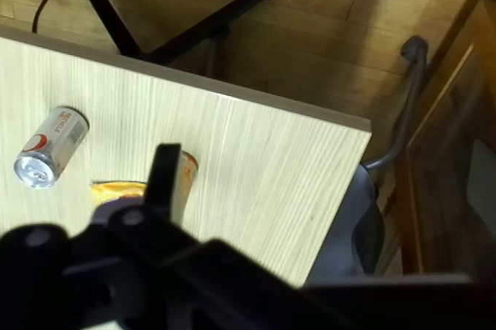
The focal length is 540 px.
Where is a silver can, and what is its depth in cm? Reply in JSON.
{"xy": [49, 149], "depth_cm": 64.6}
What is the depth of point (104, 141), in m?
0.74
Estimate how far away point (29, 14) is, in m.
1.36
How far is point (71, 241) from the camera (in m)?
0.11
